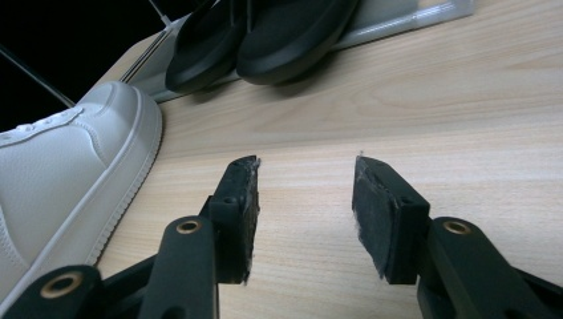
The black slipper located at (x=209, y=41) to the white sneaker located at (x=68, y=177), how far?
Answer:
176 millimetres
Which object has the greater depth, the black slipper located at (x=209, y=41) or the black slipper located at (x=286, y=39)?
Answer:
the black slipper located at (x=209, y=41)
